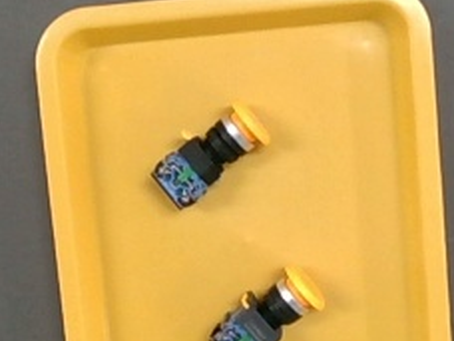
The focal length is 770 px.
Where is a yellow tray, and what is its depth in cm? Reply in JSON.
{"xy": [329, 58], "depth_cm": 53.8}
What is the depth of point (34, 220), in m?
0.562
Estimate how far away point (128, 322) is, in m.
0.564
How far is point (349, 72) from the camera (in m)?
0.538
